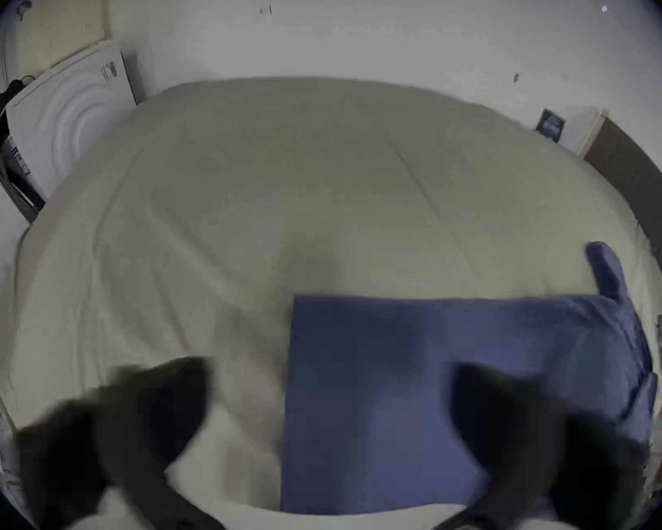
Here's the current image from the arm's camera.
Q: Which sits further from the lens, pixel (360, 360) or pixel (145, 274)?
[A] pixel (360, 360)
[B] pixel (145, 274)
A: B
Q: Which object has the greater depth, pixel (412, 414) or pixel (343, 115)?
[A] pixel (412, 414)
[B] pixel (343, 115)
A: B
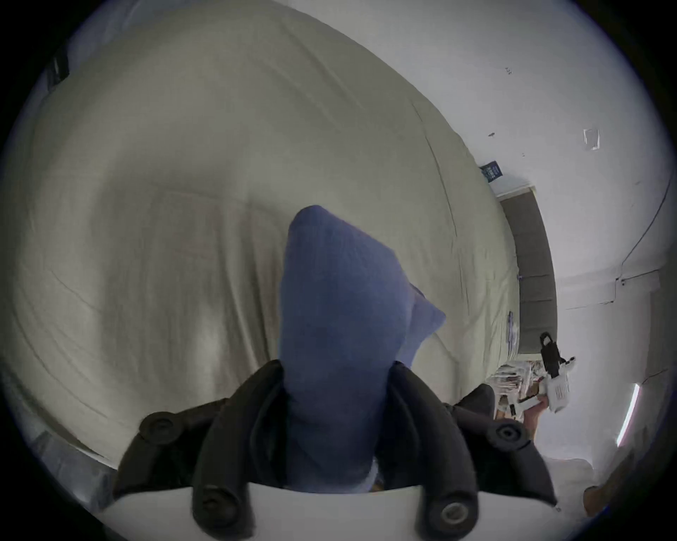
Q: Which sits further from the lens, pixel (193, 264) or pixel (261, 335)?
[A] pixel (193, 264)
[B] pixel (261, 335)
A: B
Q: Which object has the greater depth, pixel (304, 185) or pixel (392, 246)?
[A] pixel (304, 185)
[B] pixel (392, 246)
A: B
